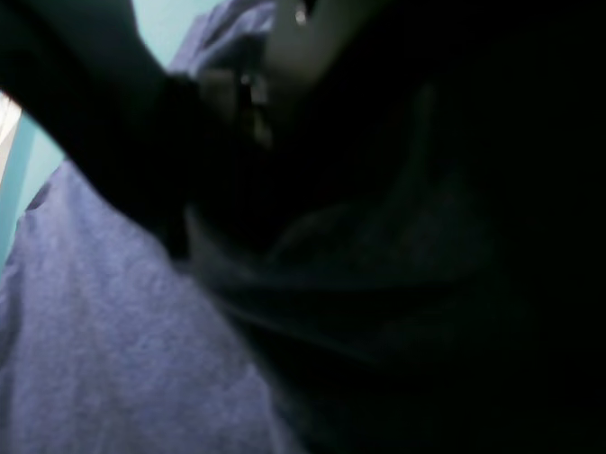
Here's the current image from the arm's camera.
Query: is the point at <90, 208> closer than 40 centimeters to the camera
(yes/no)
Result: Yes
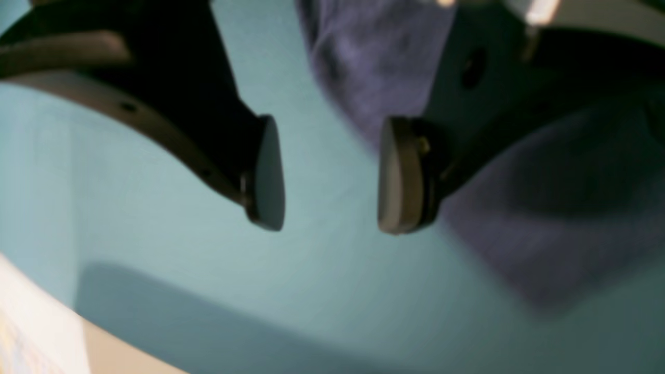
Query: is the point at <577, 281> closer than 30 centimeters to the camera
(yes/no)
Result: Yes
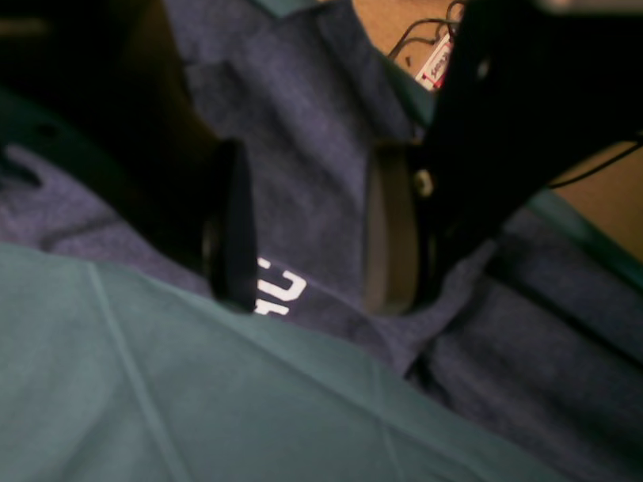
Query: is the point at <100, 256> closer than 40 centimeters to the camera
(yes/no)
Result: Yes
